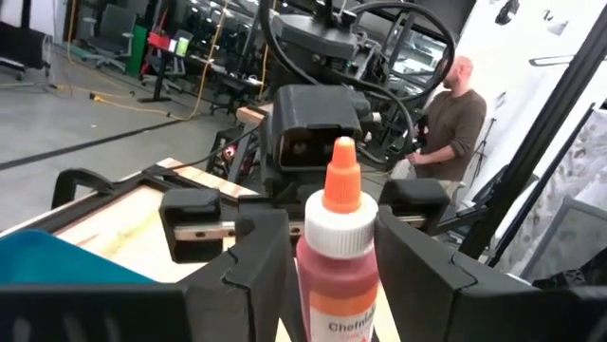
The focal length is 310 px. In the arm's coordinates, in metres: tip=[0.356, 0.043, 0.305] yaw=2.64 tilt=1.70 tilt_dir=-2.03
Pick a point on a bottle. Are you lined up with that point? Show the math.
Bottle: pixel (336, 253)
Spot straight below the gripper: (313, 276)
Offset right in the picture ~ 0.003 m
Offset up in the picture ~ -0.009 m, after correcting for the viewing angle (in raw pixels, the point is above the landing spot)
Picture right, in the arm's axes = (cos(yaw), sin(yaw)) = (cos(2.64), sin(2.64)) = (-0.877, 0.481)
Picture up, in the arm's axes = (-sin(yaw), cos(yaw)) = (-0.481, -0.877)
Move = offset right * picture right + offset up * picture up = 0.003 * (-0.877, 0.481) + (-0.009) * (-0.481, -0.877) = (0.002, 0.009) m
Goal = tip + move = (0.356, 0.043) + (0.002, 0.009) = (0.358, 0.052) m
Length of the move = sqrt(0.002**2 + 0.009**2) = 0.009 m
Lined up (within 0.02 m)? 0.009 < 0.02, so yes
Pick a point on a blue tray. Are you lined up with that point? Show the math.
Blue tray: pixel (41, 260)
Spot straight below the gripper: (313, 276)
Offset right in the picture ~ -0.262 m
Offset up in the picture ~ 0.238 m
Picture right, in the arm's axes = (cos(yaw), sin(yaw)) = (cos(2.64), sin(2.64)) = (-0.877, 0.481)
Picture up, in the arm's axes = (-sin(yaw), cos(yaw)) = (-0.481, -0.877)
Move = offset right * picture right + offset up * picture up = -0.262 * (-0.877, 0.481) + 0.238 * (-0.481, -0.877) = (0.115, -0.335) m
Goal = tip + move = (0.356, 0.043) + (0.115, -0.335) = (0.471, -0.292) m
Length of the move = sqrt(0.115**2 + (-0.335)**2) = 0.354 m
Lined up (within 0.02 m)? 0.354 >= 0.02, so no
